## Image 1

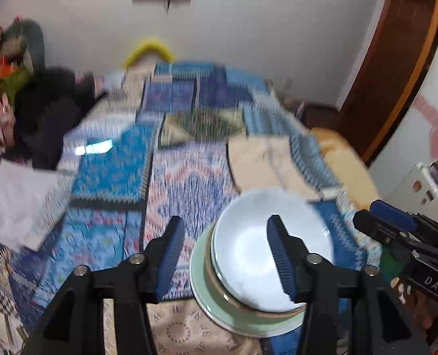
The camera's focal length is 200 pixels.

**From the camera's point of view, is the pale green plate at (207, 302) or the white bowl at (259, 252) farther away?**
The white bowl.

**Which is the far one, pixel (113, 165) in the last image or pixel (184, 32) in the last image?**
Pixel (184, 32) in the last image.

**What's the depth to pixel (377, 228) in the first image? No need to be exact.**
12 cm.

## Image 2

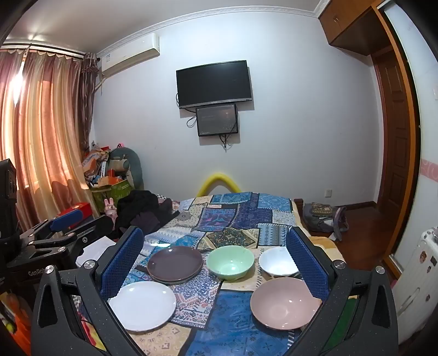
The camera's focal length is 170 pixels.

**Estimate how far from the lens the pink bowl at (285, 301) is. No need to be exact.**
31 cm.

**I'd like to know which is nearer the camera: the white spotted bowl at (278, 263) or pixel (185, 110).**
The white spotted bowl at (278, 263).

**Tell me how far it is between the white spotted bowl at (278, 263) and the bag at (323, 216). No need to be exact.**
121 cm.

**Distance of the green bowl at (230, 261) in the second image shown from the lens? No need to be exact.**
51 cm.

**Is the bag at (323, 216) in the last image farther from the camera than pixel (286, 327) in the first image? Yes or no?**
Yes.

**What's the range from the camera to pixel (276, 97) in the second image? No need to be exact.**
145 cm.

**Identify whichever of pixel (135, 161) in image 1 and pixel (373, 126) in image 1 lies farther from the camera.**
Pixel (373, 126) in image 1.

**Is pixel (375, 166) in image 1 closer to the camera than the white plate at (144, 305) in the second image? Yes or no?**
No.

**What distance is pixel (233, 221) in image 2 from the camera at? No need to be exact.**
85 cm.

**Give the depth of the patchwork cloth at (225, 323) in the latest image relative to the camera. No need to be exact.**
28 cm.

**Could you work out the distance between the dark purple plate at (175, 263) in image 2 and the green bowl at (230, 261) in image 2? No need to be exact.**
19 cm.

